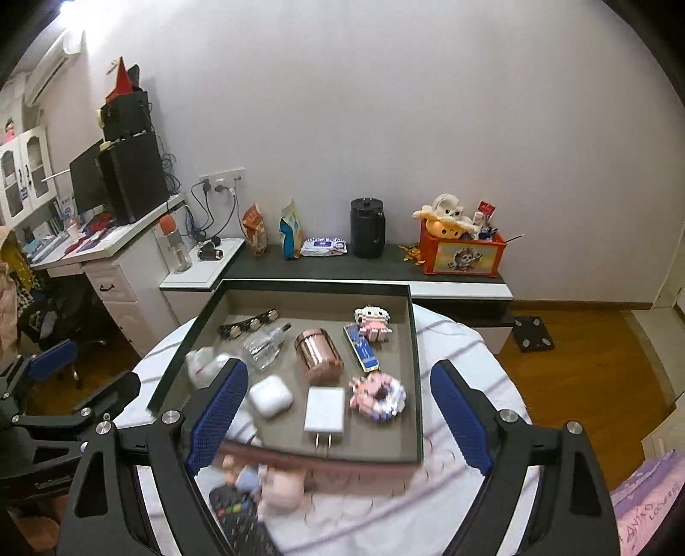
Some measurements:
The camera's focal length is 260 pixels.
Camera-to-pixel (x=162, y=157) range?
A: 54 cm
B: 97 cm
Answer: B
How far from the camera would you say pixel (x=352, y=246) is?
A: 73 cm
B: 31 cm
C: 110 cm
D: 48 cm
Answer: C
How far is pixel (x=426, y=188) from where the picture was taken?
A: 101 cm
B: 46 cm
C: 21 cm
D: 10 cm
Answer: A
is pixel (x=349, y=254) further away than 55 cm from cam
A: Yes
B: No
Answer: A
how much behind pixel (x=376, y=294) is pixel (x=257, y=117)
A: 51 cm
B: 27 cm
Answer: A
